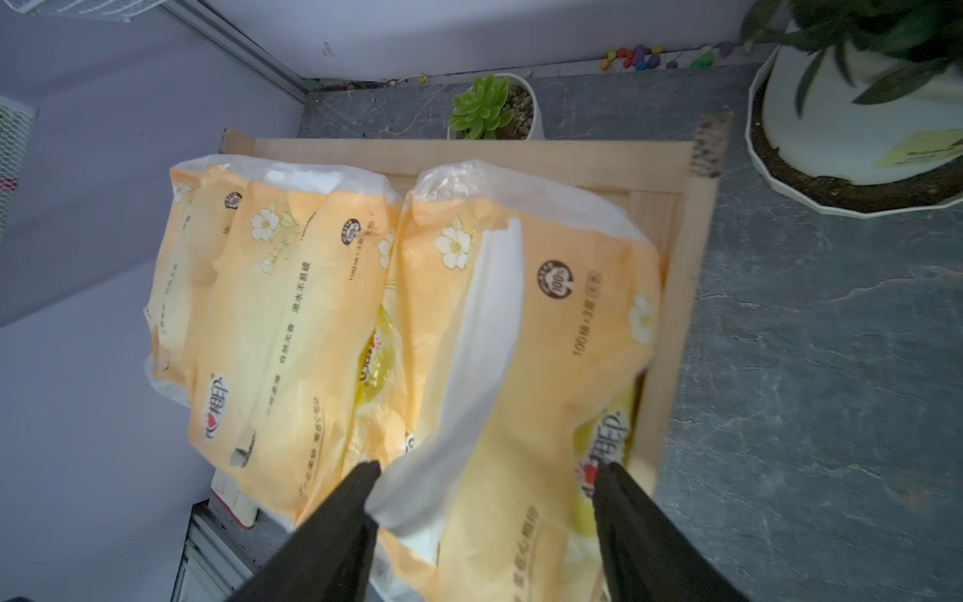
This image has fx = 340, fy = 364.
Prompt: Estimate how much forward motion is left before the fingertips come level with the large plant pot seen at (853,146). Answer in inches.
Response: 6.7

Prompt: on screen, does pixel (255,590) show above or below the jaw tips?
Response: below

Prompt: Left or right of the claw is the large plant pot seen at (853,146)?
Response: right

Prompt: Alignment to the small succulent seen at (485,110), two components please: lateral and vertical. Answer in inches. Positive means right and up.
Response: (-0.1, 3.5)

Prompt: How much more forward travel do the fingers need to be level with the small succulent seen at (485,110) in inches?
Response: 10.3

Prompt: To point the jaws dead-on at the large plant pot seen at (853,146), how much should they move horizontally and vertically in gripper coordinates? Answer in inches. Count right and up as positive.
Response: (9.3, 2.7)

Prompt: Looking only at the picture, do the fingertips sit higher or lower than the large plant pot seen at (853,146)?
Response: lower

